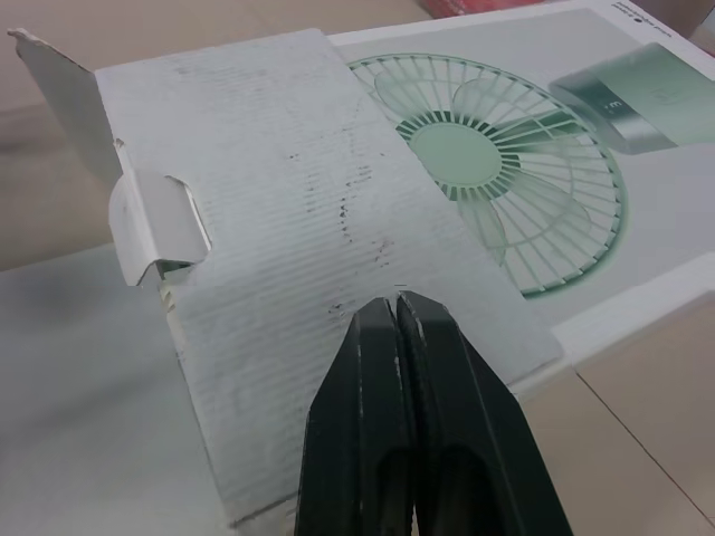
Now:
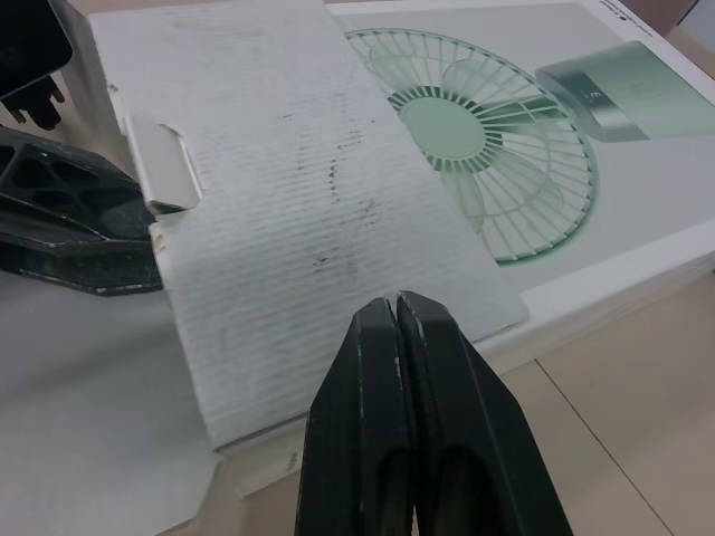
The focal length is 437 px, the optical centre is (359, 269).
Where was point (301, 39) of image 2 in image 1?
[304, 75]
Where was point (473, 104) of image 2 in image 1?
[486, 126]
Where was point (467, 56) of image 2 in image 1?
[476, 76]
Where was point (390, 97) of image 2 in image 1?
[398, 126]
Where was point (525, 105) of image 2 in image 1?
[541, 122]
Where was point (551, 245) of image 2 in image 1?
[580, 271]
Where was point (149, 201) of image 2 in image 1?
[155, 260]
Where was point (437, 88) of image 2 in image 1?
[447, 112]
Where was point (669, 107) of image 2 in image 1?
[697, 110]
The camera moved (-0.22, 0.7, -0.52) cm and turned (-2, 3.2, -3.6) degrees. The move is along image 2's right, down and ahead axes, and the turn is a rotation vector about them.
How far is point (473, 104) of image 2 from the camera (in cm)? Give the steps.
In image 1: (486, 126)
Lens distortion: small
Without the rotation = (486, 126) rotated by (2, -3.2, 3.6) degrees = (470, 119)
Shift in y = 119 - 104 = 15 px
Pixels from centre = 119 - 269 = -150 px
Depth = (focal length * move down - pixels from centre * move ahead) / shift = (437 * 0.7 - (-150) * (-0.52)) / 15 = (305.9 - 78) / 15 = 227.9 / 15 = 15.2 cm
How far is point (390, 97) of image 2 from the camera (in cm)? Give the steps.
In image 1: (398, 126)
Lens distortion: small
Without the rotation = (398, 126) rotated by (2, -3.2, 3.6) degrees = (383, 112)
Shift in y = 112 - 97 = 15 px
Pixels from centre = 112 - 269 = -157 px
Depth = (focal length * move down - pixels from centre * move ahead) / shift = (437 * 0.7 - (-157) * (-0.52)) / 15 = (305.9 - 81.64) / 15 = 224.26 / 15 = 15.0 cm
